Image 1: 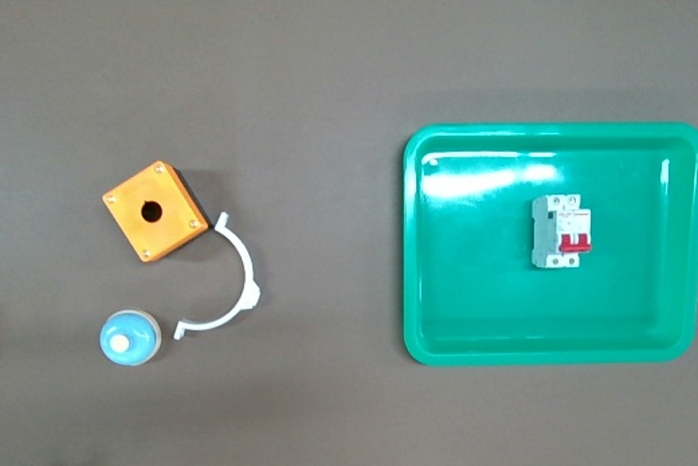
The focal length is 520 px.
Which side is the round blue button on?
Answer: left
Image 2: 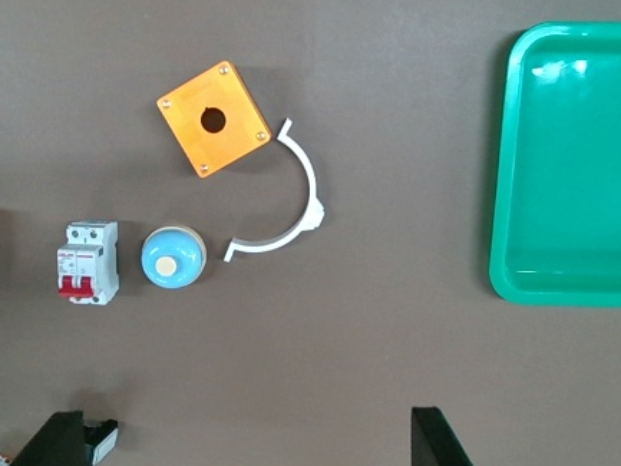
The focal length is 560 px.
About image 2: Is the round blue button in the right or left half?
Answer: left
